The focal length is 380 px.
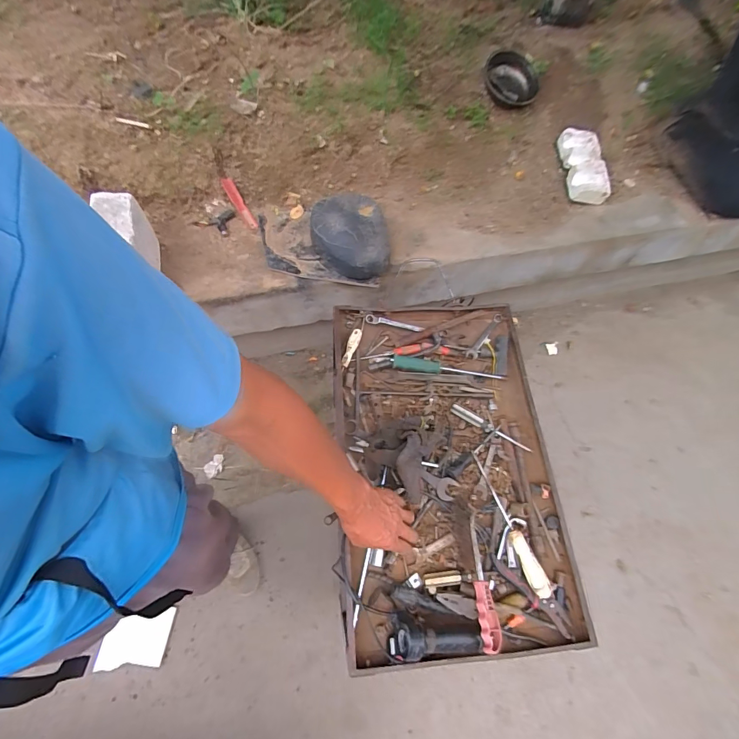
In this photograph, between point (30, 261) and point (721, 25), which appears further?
point (721, 25)

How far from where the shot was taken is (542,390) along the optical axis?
1.604 meters

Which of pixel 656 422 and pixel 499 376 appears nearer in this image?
pixel 499 376

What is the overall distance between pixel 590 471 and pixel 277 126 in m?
1.697

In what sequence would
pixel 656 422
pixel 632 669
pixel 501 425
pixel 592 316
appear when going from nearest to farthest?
pixel 501 425
pixel 632 669
pixel 656 422
pixel 592 316

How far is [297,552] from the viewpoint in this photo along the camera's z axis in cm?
126.2

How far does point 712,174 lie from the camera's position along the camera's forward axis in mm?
1493

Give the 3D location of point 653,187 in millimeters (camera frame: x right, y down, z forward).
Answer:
(1094, -700, 1477)

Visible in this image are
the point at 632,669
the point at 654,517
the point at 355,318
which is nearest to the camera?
the point at 355,318

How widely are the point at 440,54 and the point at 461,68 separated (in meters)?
0.138

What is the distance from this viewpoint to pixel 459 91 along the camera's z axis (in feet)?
4.828

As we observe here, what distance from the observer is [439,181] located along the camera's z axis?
1433mm

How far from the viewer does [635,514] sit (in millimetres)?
1395

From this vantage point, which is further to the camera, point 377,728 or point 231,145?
point 231,145

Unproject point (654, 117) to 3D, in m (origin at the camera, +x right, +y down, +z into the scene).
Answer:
(1.161, -1.025, 1.559)

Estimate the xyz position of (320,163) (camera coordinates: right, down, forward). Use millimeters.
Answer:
(-173, -726, 1354)

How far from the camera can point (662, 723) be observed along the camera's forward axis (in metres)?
1.124

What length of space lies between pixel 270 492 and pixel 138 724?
2.215 ft

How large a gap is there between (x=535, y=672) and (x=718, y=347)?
159.6 cm

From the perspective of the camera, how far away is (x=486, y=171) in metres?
1.450

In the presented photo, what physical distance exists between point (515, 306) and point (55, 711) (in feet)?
6.731

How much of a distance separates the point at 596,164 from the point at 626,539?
136.2 centimetres

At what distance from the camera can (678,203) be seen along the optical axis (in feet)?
4.745
